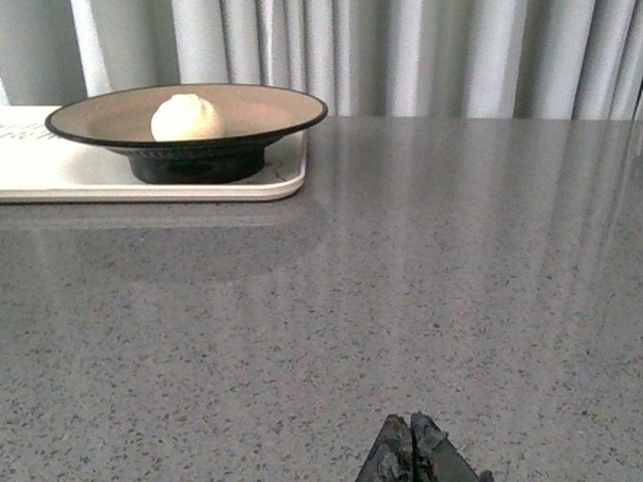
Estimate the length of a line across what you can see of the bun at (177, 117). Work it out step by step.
True size ~ 5.3 cm
Edges: (152, 119), (220, 115)
Size in the image = sqrt((220 - 152)**2 + (119 - 115)**2) = 68 px
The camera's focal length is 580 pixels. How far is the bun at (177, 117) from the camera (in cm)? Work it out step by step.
Depth = focal length * true size / size in the image = 580 * 5.3 / 68 = 45.2 cm
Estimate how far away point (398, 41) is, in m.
0.671
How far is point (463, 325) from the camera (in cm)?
29.5
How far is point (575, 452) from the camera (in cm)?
22.0
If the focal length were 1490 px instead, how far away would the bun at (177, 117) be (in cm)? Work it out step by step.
Depth = focal length * true size / size in the image = 1490 * 5.3 / 68 = 116.1 cm
